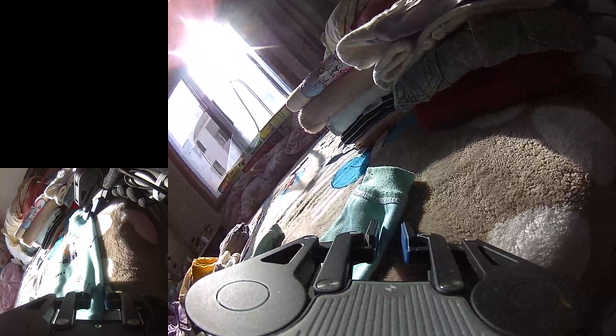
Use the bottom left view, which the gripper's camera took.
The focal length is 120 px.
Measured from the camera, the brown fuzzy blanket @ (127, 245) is 16.0 cm away.
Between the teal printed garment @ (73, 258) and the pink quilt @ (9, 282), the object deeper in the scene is the pink quilt.
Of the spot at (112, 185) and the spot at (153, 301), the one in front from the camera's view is the spot at (153, 301).
